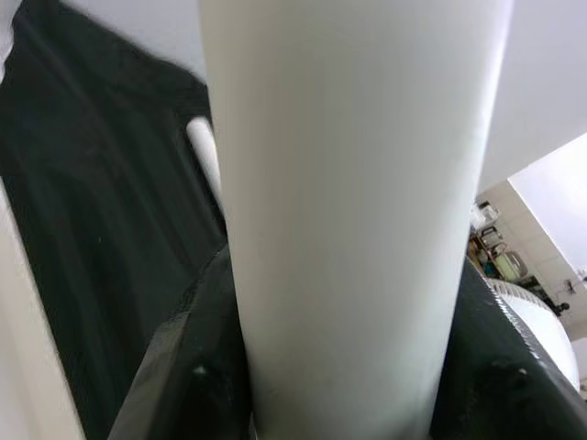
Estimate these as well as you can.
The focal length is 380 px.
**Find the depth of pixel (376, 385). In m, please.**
0.056 m

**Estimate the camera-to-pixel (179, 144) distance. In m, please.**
0.444 m

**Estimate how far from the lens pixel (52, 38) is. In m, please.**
0.367 m

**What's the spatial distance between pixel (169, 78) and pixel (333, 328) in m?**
0.501 m

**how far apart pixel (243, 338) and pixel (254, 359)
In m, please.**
0.004 m

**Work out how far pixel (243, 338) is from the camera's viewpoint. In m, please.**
0.061 m

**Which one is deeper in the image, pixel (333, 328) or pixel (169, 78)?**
pixel (169, 78)

